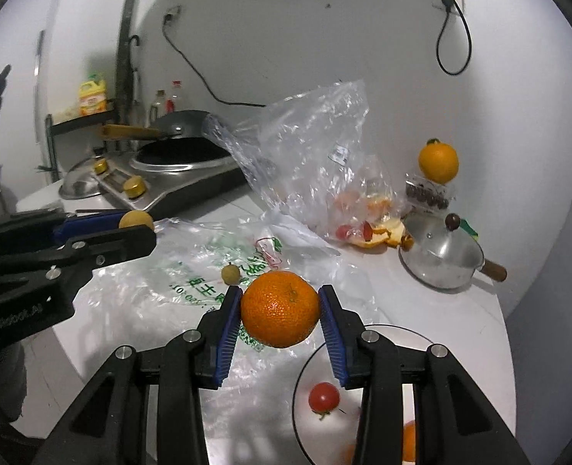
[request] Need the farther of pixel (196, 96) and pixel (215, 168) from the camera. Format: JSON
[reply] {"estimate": "pixel (196, 96)"}
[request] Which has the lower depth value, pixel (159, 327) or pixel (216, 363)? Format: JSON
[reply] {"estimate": "pixel (216, 363)"}
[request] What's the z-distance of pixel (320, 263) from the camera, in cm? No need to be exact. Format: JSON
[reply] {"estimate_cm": 31}
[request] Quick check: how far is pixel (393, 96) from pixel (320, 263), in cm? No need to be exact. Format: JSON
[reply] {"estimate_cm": 47}
